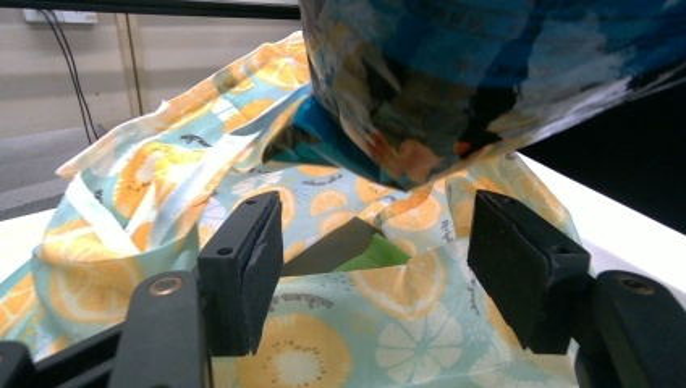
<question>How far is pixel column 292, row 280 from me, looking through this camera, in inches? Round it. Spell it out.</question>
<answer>six inches</answer>
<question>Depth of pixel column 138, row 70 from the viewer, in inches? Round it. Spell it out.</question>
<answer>forty-nine inches</answer>
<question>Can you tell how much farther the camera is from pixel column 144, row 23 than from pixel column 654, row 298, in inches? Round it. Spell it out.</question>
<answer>forty-five inches</answer>
